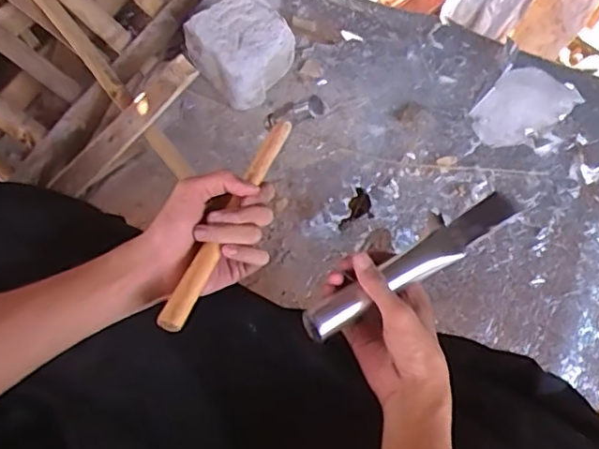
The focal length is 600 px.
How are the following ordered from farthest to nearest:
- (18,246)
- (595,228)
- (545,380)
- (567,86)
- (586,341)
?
(567,86)
(595,228)
(586,341)
(545,380)
(18,246)

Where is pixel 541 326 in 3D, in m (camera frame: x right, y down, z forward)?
(0.276, 0.117, 0.682)

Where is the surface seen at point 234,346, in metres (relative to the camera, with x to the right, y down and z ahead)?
(-0.059, 0.111, 0.550)

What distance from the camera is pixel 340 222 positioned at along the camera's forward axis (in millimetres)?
746

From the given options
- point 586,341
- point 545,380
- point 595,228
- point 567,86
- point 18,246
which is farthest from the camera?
point 567,86

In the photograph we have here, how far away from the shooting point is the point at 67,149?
2.392ft

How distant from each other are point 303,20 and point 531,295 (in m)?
0.514

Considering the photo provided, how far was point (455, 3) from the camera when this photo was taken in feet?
4.538

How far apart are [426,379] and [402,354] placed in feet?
0.093

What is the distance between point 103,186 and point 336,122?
316mm

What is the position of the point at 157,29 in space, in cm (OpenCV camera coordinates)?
(-19.0, -26.2, 80.8)

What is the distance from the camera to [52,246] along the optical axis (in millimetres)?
522

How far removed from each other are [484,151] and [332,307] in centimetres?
38.2

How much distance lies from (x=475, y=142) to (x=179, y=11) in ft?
1.452

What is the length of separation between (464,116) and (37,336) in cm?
60.7

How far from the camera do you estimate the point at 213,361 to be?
0.539 metres

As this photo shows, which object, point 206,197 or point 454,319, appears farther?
point 454,319

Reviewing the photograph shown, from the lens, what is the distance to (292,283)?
28.11 inches

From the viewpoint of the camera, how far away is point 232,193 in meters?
0.546

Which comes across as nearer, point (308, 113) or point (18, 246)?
point (18, 246)

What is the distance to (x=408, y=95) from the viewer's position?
2.756 ft

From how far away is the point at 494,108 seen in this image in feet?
2.736

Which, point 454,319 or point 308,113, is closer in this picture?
point 308,113
